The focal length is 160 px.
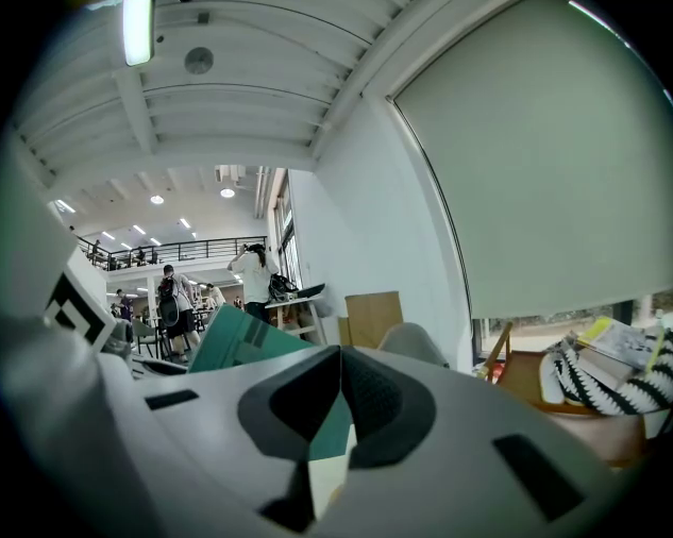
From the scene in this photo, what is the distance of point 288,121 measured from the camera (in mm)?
1266

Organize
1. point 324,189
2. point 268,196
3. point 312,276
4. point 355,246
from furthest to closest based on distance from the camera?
point 268,196 → point 312,276 → point 324,189 → point 355,246

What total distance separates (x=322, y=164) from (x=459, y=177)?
1454 millimetres

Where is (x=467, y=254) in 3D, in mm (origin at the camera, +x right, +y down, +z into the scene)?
(715, -78, 730)

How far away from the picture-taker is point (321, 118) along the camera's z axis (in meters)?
1.306

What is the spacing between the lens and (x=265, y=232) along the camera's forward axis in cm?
526.9

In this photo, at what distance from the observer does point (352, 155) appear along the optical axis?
120.4cm

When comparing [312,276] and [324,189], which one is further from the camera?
[312,276]

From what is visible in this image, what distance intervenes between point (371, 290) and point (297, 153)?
1.685m

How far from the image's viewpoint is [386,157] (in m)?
0.922

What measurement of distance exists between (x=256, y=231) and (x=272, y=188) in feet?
5.177

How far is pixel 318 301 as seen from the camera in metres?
2.059

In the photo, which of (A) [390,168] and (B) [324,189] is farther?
(B) [324,189]

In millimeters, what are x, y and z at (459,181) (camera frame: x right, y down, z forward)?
(686, -492, 693)

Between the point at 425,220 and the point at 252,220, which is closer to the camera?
the point at 425,220

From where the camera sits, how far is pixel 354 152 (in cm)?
117.5

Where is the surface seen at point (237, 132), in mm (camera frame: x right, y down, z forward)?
(-1029, -1399, 1207)

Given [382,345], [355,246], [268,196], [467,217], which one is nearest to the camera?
[467,217]

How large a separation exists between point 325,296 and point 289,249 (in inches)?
99.41

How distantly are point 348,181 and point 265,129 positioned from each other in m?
1.089

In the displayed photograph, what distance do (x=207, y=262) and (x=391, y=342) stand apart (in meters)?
5.747

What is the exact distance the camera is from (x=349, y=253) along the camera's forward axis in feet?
4.588

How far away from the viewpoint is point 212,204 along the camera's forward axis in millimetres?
4359
